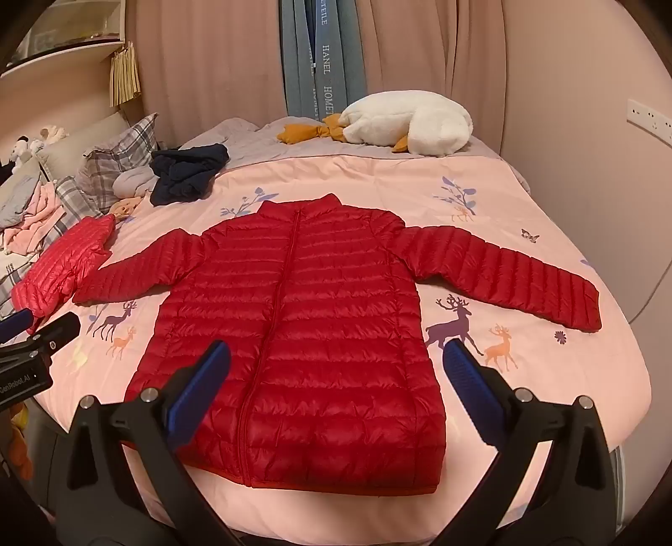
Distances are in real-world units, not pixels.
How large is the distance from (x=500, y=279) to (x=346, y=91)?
1.307 meters

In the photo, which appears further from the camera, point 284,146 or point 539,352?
point 284,146

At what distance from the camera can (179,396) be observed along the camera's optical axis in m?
0.065

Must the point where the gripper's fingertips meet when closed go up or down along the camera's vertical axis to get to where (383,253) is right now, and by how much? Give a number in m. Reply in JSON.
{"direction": "up", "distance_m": 0.061}

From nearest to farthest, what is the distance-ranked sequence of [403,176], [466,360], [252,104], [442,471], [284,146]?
1. [466,360]
2. [442,471]
3. [403,176]
4. [284,146]
5. [252,104]

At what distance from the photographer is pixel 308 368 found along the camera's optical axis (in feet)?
0.888

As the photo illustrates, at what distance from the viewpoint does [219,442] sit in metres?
0.198

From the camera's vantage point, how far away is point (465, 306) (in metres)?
0.355

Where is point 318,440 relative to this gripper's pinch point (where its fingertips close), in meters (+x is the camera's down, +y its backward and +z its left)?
(0.127, -0.076, 0.018)

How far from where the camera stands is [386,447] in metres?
0.198

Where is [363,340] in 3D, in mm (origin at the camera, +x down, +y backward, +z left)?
(88, -305, -33)

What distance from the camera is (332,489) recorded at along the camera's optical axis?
169mm

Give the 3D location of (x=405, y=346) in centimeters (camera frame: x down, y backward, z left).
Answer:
(9.8, -30.4, -8.6)

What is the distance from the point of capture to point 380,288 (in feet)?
1.199

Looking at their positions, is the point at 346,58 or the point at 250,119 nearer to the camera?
the point at 346,58

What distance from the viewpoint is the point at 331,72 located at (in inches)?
43.95

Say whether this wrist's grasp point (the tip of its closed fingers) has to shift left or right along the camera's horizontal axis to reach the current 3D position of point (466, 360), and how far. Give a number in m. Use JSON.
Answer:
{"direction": "right", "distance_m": 0.050}

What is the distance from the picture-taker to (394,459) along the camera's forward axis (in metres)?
0.188

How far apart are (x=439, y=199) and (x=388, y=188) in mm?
147

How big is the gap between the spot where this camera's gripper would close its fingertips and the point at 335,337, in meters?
0.189

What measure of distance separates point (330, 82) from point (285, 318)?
1.362 m

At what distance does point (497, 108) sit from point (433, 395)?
1.620 m

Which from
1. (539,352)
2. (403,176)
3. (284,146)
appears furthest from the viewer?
(284,146)

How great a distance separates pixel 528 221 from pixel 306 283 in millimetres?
575

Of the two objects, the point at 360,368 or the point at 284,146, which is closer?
the point at 360,368

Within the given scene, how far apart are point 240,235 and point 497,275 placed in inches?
19.59

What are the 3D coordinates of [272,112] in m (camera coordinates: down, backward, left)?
(-0.904, -1.276, 0.369)
